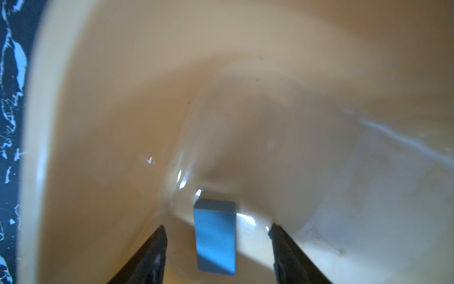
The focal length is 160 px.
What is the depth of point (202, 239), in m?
0.09
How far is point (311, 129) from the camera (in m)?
0.08
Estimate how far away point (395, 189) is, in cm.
7.8
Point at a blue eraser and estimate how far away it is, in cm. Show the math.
Pixel: (215, 213)
Endpoints: (195, 236), (235, 237)
Apparent span = √((235 − 195)² + (237 − 236)²) = 40 px
Real span ≈ 2.4 cm
Depth = focal length × real span ÷ apparent span = 160 × 2.4 ÷ 40 = 9.6 cm
